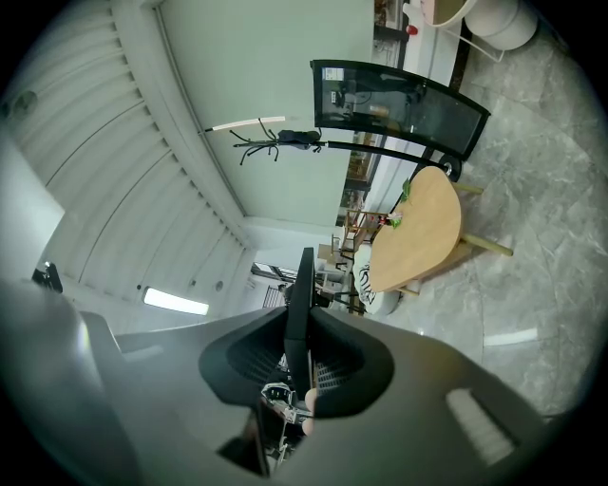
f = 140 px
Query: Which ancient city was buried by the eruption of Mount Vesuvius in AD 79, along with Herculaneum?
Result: Pompeii was buried in that eruption.
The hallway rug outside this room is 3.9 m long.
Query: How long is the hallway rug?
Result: The hallway rug is 3.9 m long.
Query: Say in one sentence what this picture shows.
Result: A sideways fisheye view from a gripper shows a room with a light wooden table, a black coat stand and a grey tiled floor.
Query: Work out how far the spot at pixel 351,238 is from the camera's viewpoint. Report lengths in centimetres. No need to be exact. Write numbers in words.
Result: two hundred forty-two centimetres
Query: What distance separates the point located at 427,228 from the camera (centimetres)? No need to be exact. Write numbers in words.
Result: fifty-two centimetres
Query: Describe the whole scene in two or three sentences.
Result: The wide-angle view is turned on its side, with a white ribbed ceiling on the left and a grey marble-look floor on the right. A pale wooden table with a small plant-like decoration stands in the room, near a black coat stand and a dark glossy panel against a pale green wall. The gripper's grey body and black fingers fill the lower part of the picture.
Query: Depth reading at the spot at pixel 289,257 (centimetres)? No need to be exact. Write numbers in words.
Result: three hundred eighty centimetres
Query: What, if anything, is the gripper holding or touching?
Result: The gripper doesn't appear to be holding anything.
